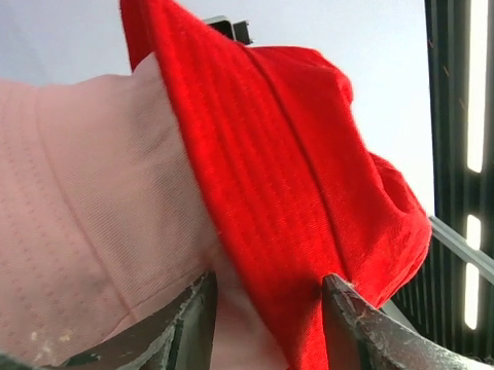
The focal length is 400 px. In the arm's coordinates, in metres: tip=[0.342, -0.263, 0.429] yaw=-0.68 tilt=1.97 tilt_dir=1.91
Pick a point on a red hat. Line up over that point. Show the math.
Red hat: at (282, 188)
Spot straight below the gripper: (269, 281)
Gap right in the image ≈ -0.027 m (as if seen from straight overhead; perspective puts the point's pixel right of the landing spot)
Gap up in the image ≈ -0.011 m (as if seen from straight overhead; perspective puts the point's pixel above the landing spot)
Image right, in the arm's axes = (cos(yaw), sin(yaw)) = (cos(-0.68), sin(-0.68)) = (0.778, -0.629)
Image up, in the arm's axes = (-sin(yaw), cos(yaw)) = (0.629, 0.778)
Move = gap right · image right + gap up · image up = -0.027 · (0.778, -0.629) + (-0.011) · (0.629, 0.778) = (-0.028, 0.008) m
Goal = tip + move = (0.342, -0.263) + (-0.028, 0.008) = (0.314, -0.255) m
Distance to move = √((-0.028)² + 0.008²) = 0.029 m
Lined up to begin with (within 0.02 m)? 0.029 ≥ 0.02, so no
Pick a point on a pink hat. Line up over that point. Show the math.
Pink hat: at (56, 209)
Spot straight below the gripper: (269, 281)
Gap right in the image ≈ -0.050 m
Gap up in the image ≈ -0.025 m (as if seen from straight overhead; perspective puts the point's pixel above the landing spot)
Image right, in the arm's axes = (cos(yaw), sin(yaw)) = (cos(-0.68), sin(-0.68)) = (0.778, -0.629)
Image up, in the arm's axes = (-sin(yaw), cos(yaw)) = (0.629, 0.778)
Move = gap right · image right + gap up · image up = -0.050 · (0.778, -0.629) + (-0.025) · (0.629, 0.778) = (-0.055, 0.012) m
Goal = tip + move = (0.342, -0.263) + (-0.055, 0.012) = (0.287, -0.251) m
Distance to move = √((-0.055)² + 0.012²) = 0.056 m
Lined up to begin with (within 0.02 m)? 0.056 ≥ 0.02, so no
